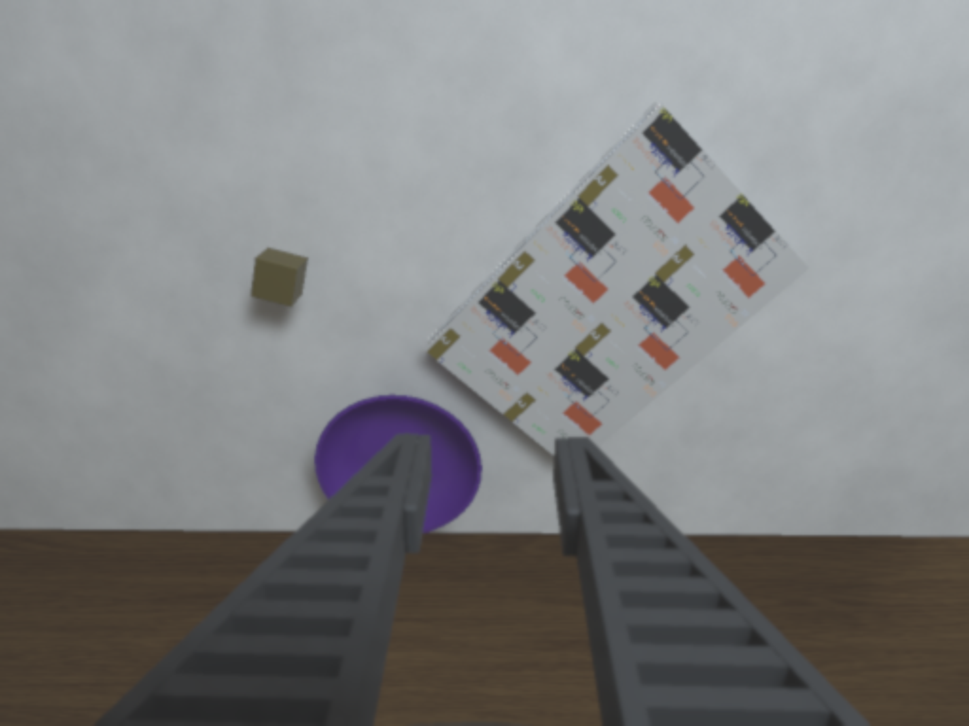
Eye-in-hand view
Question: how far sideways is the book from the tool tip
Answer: 70 mm right

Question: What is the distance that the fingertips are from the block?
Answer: approximately 266 mm

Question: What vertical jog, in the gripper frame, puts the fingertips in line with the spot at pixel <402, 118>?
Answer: 41 mm up

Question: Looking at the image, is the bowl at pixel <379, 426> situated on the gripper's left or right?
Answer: left

